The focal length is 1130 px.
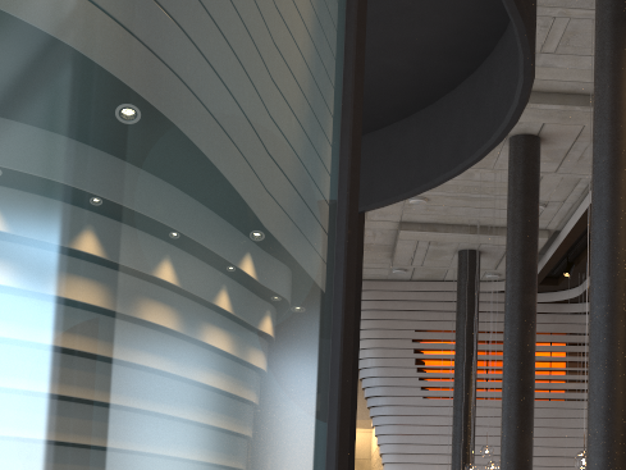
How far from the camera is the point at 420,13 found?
10.5 feet

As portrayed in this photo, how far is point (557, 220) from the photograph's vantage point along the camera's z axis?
56.2 ft

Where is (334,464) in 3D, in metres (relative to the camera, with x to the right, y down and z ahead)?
(0.03, 0.35, 1.70)

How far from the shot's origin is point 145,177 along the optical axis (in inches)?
63.7

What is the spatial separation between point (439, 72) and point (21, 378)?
2.34 m

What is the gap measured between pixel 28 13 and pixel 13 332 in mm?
427

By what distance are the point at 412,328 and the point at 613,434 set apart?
13.3 m

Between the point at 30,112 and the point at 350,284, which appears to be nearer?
the point at 30,112

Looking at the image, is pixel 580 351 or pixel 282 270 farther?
pixel 580 351

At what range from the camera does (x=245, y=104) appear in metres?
1.73

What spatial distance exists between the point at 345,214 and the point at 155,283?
0.35 m

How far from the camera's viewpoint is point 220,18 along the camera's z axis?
1.74 metres

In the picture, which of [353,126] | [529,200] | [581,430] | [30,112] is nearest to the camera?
[30,112]

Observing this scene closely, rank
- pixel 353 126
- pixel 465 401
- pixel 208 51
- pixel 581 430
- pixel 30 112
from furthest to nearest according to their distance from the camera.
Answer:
pixel 581 430
pixel 465 401
pixel 353 126
pixel 208 51
pixel 30 112

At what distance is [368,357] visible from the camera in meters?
21.6

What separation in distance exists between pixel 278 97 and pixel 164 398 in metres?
0.50

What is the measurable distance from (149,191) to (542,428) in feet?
64.6

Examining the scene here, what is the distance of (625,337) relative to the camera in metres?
8.25

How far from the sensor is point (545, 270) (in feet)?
63.6

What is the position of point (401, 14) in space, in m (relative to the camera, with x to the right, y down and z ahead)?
(0.25, -0.60, 3.23)

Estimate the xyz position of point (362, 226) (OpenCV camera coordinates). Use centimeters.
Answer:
(18, -3, 415)

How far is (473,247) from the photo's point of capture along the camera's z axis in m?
18.4
